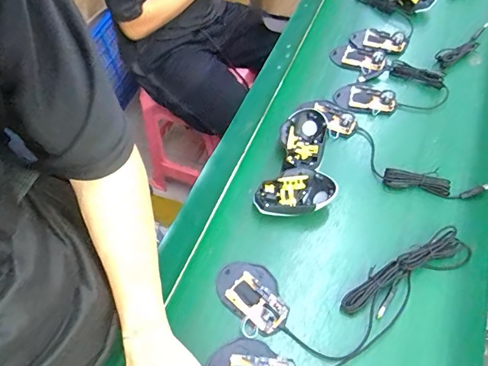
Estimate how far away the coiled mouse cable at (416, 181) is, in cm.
60.1
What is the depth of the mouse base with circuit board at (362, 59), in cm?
77.3
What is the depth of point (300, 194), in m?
0.581
